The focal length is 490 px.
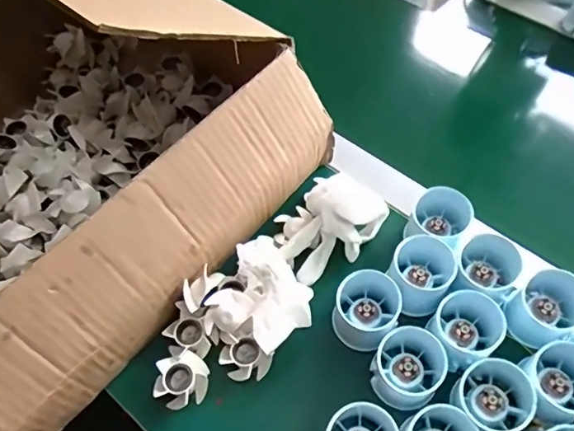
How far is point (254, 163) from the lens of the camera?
0.429m

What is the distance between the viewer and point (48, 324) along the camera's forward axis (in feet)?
1.155

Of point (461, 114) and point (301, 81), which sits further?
point (461, 114)

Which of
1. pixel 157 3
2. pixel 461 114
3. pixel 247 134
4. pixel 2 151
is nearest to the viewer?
pixel 247 134

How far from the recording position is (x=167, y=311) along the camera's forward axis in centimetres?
42.1

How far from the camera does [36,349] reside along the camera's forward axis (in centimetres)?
35.0

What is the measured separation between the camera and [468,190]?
112.7 cm

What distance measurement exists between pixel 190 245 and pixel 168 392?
12.0 centimetres

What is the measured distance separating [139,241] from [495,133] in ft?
2.824

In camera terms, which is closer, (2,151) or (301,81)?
(301,81)

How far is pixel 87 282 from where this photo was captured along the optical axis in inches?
14.29

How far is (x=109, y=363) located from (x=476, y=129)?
888 mm

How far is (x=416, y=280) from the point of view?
16.38 inches

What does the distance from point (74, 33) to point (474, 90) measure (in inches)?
29.35

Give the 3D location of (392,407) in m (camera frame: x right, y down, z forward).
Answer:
(0.083, 0.152, 0.382)

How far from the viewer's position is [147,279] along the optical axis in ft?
1.280

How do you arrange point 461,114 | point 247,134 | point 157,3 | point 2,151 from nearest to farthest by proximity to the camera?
point 247,134 → point 2,151 → point 157,3 → point 461,114

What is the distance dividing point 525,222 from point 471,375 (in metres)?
0.816

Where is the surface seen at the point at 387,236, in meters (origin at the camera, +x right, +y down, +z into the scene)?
(0.098, 0.020, 0.480)

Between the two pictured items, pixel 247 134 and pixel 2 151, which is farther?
pixel 2 151

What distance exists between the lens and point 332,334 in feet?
1.354

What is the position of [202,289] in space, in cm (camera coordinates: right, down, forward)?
(-7.1, 6.3, 41.4)

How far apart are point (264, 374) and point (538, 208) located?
886mm
